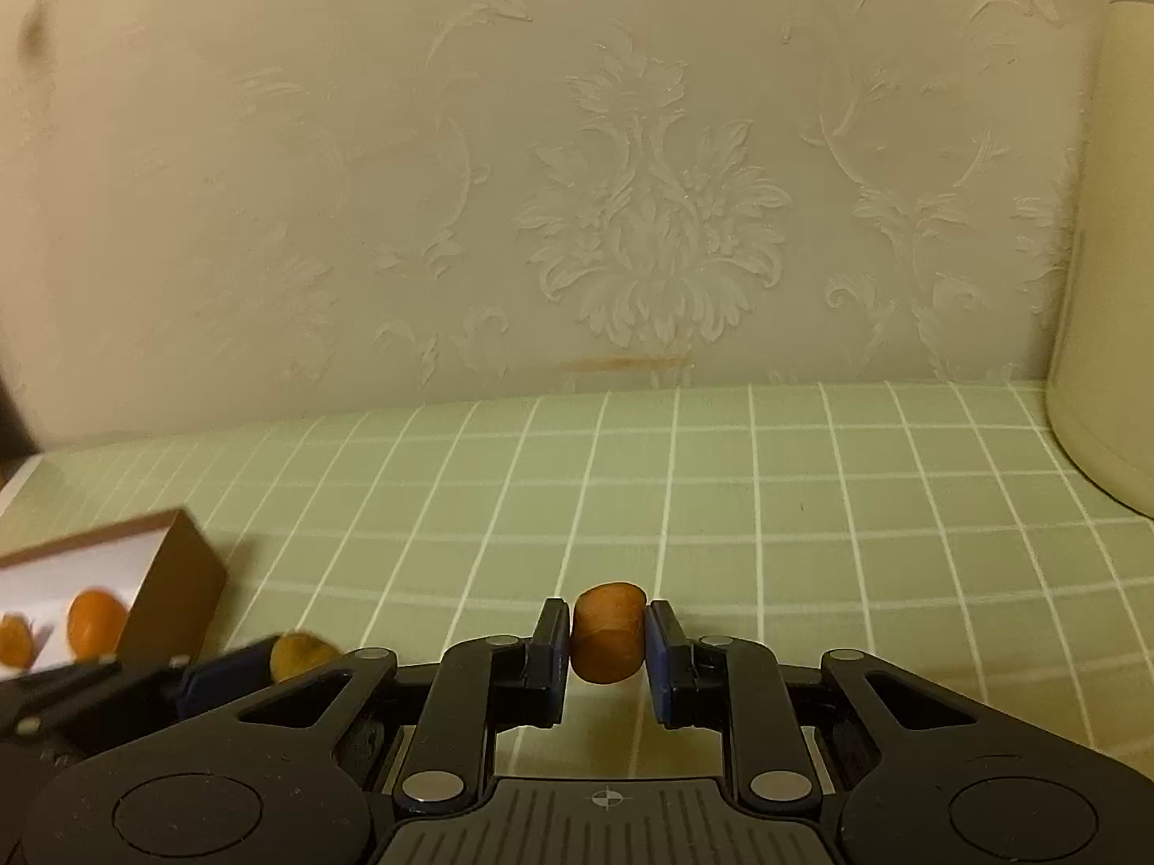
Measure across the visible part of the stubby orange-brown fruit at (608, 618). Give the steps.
Actual size ≈ 2.3 cm
Edges: (605, 684), (611, 582)
Size in the image = √((611 − 605)² + (684 − 582)²) = 102 px
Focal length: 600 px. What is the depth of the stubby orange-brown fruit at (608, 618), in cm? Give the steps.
Distance = focal length × actual size ÷ size in the image = 600 × 2.3 ÷ 102 = 13.5 cm
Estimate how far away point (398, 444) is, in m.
0.311
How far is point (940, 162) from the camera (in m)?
0.227
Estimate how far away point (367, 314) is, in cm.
33.5
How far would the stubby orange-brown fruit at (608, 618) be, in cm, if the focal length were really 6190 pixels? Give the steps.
Distance = focal length × actual size ÷ size in the image = 6190 × 2.3 ÷ 102 = 139.6 cm
